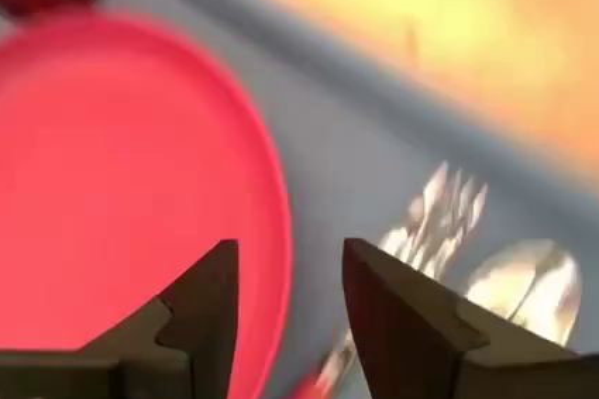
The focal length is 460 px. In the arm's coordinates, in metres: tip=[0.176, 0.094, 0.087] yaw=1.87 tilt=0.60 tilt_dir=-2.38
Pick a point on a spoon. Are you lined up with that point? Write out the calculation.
Spoon: pixel (526, 285)
Spot straight below the gripper: (327, 256)
Offset right in the picture ≈ 0.072 m
Offset up in the picture ≈ -0.010 m
Picture right, in the arm's axes = (cos(yaw), sin(yaw)) = (cos(1.87), sin(1.87)) = (-0.295, 0.956)
Picture up, in the arm's axes = (-sin(yaw), cos(yaw)) = (-0.956, -0.295)
Move = offset right × picture right + offset up × picture up = 0.072 × (-0.295, 0.956) + (-0.010) × (-0.956, -0.295) = (-0.012, 0.072) m
Target = tip + move = (0.176, 0.094) + (-0.012, 0.072) = (0.164, 0.166) m
Distance to move = √((-0.012)² + 0.072²) = 0.073 m
Lined up (within 0.02 m)? 0.073 ≥ 0.02, so no
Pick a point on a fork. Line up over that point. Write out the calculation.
Fork: pixel (439, 222)
Spot straight below the gripper: (327, 256)
Offset right in the picture ≈ 0.044 m
Offset up in the picture ≈ 0.015 m
Picture right, in the arm's axes = (cos(yaw), sin(yaw)) = (cos(1.87), sin(1.87)) = (-0.295, 0.956)
Picture up, in the arm's axes = (-sin(yaw), cos(yaw)) = (-0.956, -0.295)
Move = offset right × picture right + offset up × picture up = 0.044 × (-0.295, 0.956) + 0.015 × (-0.956, -0.295) = (-0.027, 0.038) m
Target = tip + move = (0.176, 0.094) + (-0.027, 0.038) = (0.149, 0.132) m
Distance to move = √((-0.027)² + 0.038²) = 0.047 m
Lined up before moving (within 0.02 m)? 0.047 ≥ 0.02, so no
